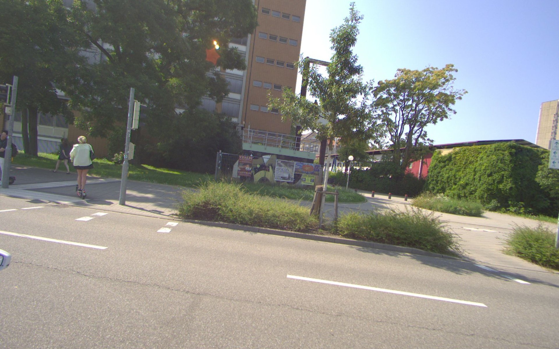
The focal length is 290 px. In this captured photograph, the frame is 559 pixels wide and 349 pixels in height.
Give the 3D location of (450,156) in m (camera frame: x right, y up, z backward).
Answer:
(18.03, 2.70, -30.54)

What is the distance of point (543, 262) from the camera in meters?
7.82

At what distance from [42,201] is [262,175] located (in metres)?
11.7

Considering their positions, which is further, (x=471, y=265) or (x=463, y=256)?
(x=463, y=256)

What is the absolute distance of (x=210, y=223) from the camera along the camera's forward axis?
771 cm

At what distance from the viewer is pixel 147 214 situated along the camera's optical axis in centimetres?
817

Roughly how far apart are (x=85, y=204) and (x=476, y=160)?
1228 inches

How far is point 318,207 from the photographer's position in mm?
8727

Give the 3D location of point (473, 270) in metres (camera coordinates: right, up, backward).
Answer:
(4.34, -1.91, -6.47)

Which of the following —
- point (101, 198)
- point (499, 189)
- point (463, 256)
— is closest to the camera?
point (463, 256)

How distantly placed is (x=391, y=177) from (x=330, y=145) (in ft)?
115

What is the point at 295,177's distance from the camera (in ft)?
60.0

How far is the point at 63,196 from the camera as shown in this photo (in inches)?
365

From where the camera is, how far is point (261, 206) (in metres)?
8.05

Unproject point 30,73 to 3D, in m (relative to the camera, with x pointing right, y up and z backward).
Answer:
(-14.30, 6.01, -16.40)

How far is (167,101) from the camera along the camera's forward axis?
17.4 meters

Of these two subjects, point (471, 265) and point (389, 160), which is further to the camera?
point (389, 160)

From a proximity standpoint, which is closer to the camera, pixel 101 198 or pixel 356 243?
pixel 356 243

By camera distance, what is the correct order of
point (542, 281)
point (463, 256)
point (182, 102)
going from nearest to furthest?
point (542, 281)
point (463, 256)
point (182, 102)

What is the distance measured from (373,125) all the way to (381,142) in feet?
1.80

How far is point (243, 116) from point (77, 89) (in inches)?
1180

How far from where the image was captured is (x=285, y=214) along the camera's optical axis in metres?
7.93

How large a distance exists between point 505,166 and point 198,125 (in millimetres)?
25395
